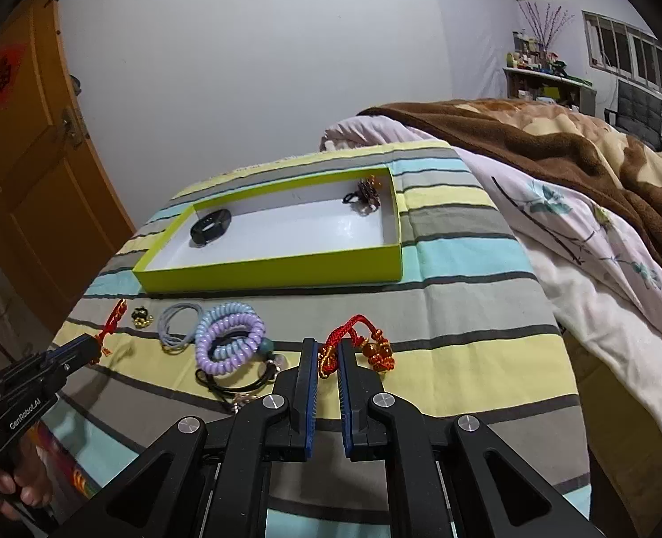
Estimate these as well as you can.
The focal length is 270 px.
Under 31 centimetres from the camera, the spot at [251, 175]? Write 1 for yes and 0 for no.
0
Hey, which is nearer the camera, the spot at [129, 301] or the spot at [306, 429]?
the spot at [306, 429]
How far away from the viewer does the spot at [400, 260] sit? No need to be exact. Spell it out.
nineteen centimetres
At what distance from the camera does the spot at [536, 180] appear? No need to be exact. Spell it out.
thirty-six centimetres
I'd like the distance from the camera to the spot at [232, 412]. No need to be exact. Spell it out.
fifteen centimetres
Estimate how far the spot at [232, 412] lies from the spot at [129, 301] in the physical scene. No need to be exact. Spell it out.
twenty-two centimetres
